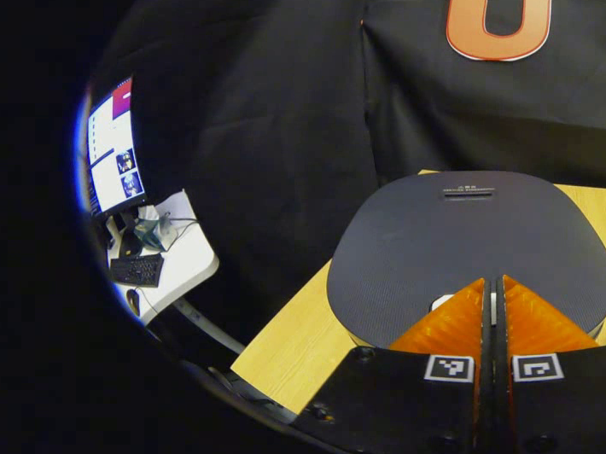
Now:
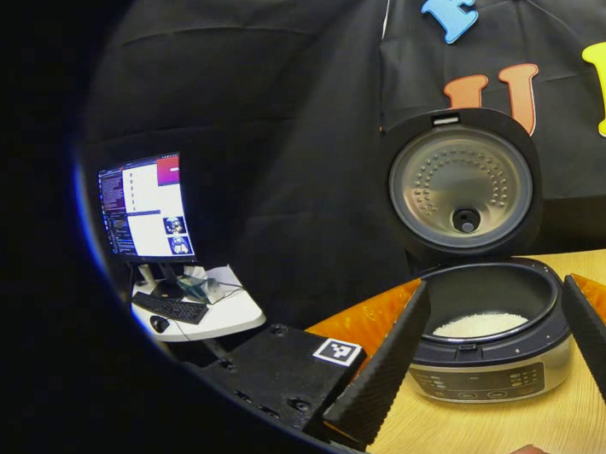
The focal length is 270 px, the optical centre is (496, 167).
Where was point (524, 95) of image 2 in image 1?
[540, 4]
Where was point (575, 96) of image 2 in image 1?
[600, 19]
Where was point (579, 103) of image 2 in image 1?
[604, 27]
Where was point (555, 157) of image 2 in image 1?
[562, 76]
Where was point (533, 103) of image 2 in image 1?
[549, 15]
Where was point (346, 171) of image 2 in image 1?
[315, 71]
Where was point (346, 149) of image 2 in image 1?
[319, 46]
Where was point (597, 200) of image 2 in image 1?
[596, 133]
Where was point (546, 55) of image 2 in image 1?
out of view
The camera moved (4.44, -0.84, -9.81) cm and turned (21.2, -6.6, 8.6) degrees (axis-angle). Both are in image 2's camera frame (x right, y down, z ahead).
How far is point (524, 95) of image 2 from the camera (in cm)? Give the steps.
In image 1: (540, 4)
Lens distortion: too large to triangulate
Depth by eye ≈ 76.7 cm
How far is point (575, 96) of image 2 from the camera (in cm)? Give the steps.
In image 1: (600, 19)
Lens distortion: too large to triangulate
Depth by eye ≈ 69.5 cm
